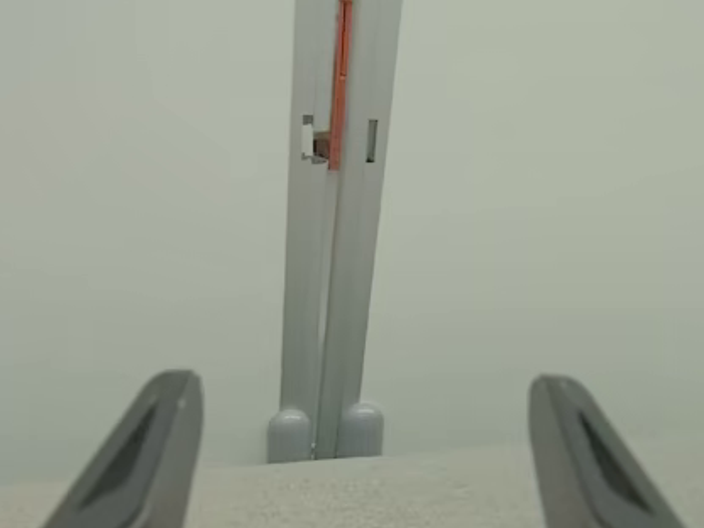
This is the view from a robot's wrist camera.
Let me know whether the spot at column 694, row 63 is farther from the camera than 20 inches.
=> yes
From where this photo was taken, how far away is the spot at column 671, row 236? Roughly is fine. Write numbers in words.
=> thirty inches
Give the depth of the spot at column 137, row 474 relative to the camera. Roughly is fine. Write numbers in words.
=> three inches
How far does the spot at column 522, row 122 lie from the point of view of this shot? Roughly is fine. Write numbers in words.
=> twenty-eight inches
